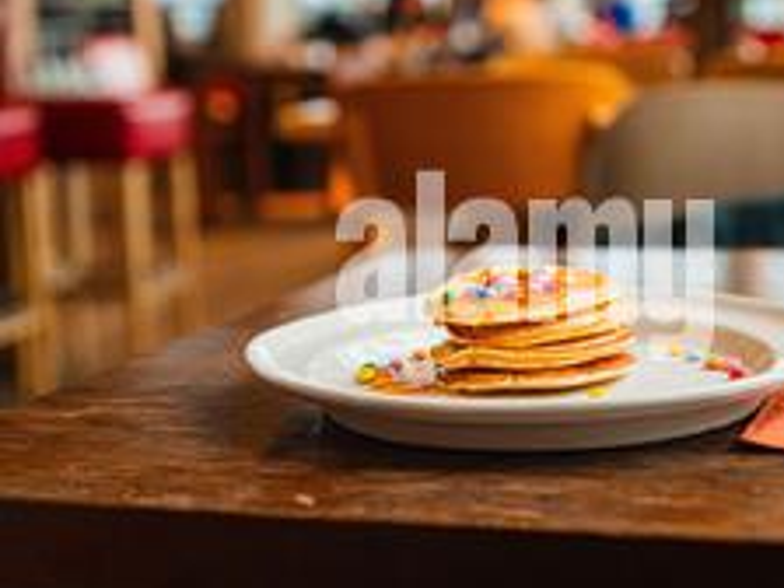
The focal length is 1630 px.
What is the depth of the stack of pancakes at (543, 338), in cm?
85.4
